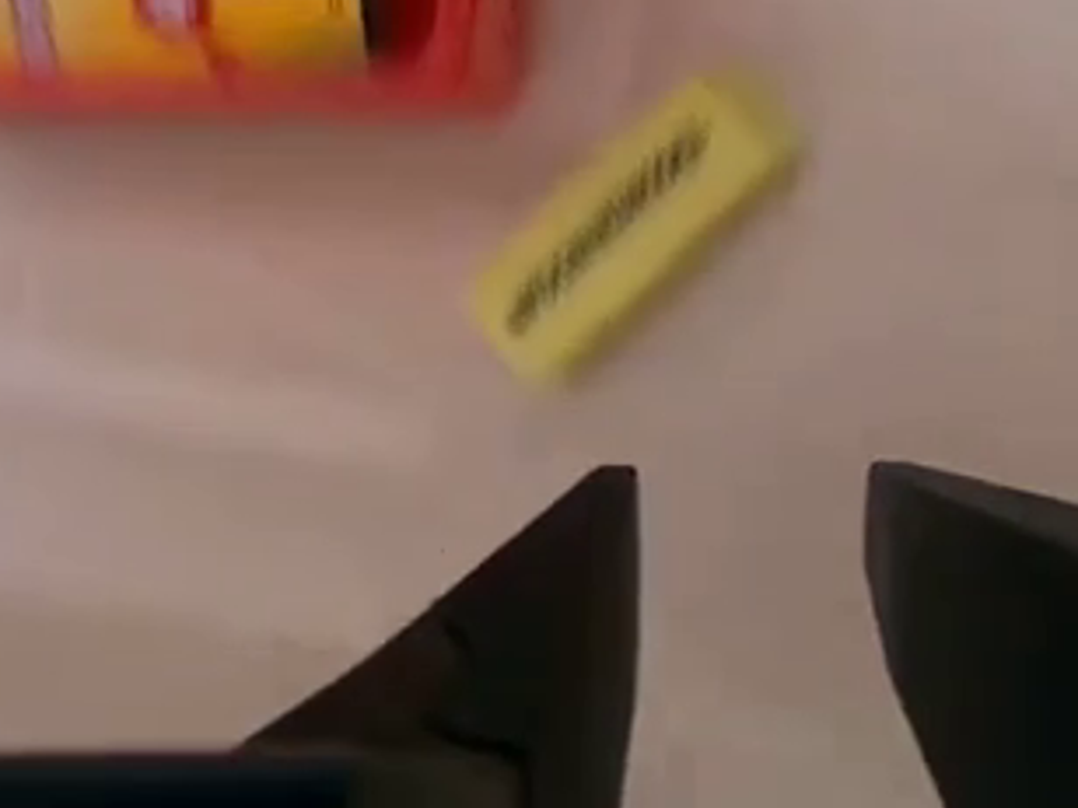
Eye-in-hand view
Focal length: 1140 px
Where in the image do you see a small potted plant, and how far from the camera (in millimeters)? I don't see any small potted plant in this image.
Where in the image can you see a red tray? (477, 33)
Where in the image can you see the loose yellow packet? (635, 225)
